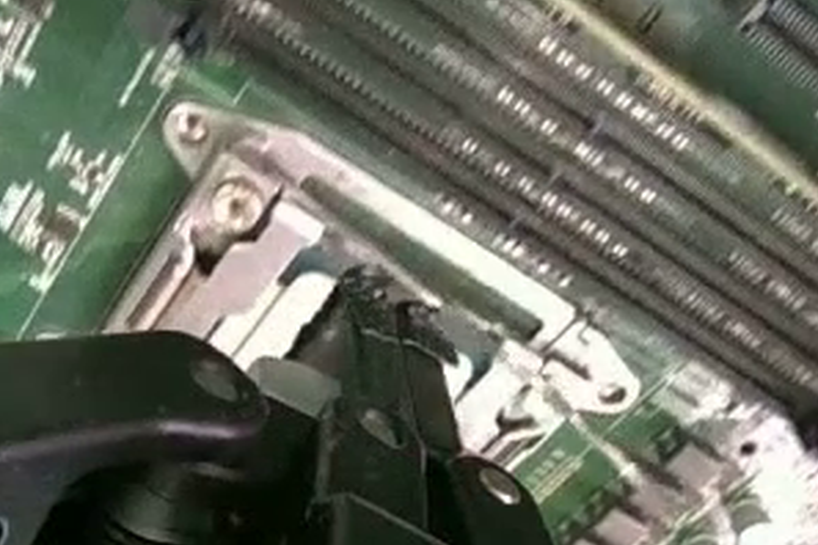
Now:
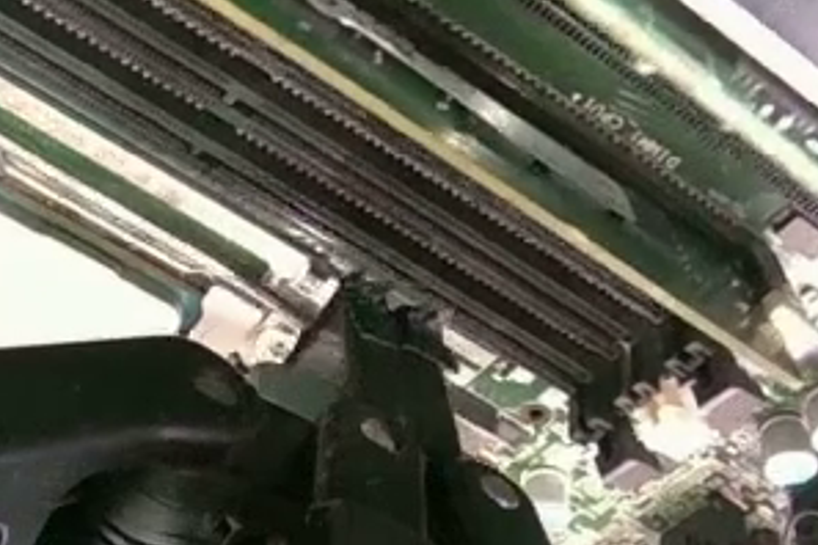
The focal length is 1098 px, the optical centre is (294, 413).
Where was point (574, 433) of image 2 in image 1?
[812, 450]
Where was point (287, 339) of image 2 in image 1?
[555, 387]
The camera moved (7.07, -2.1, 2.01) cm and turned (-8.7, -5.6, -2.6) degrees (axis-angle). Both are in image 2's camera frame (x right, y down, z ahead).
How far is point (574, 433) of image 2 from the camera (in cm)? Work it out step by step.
In image 1: (812, 450)
Lens distortion: small
Corrected for the turn = (812, 450) rotated by (8.7, 5.6, 2.6) degrees = (955, 308)
Shift in x = 955 - 574 = 381 px
Pixels from centre = 955 - 294 = 661 px
Depth = (focal length * move right - pixels from centre * move ahead) / shift = (1098 * 7.07 - 661 * 2.01) / 381 = (7762.86 - 1328.61) / 381 = 6434.25 / 381 = 16.9 cm
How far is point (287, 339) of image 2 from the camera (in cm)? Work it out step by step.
In image 1: (555, 387)
Lens distortion: small
Corrected for the turn = (555, 387) rotated by (8.7, 5.6, 2.6) degrees = (681, 230)
Shift in x = 681 - 287 = 394 px
Pixels from centre = 681 - 294 = 387 px
Depth = (focal length * move right - pixels from centre * move ahead) / shift = (1098 * 7.07 - 387 * 2.01) / 394 = (7762.86 - 777.87) / 394 = 6984.99 / 394 = 17.7 cm
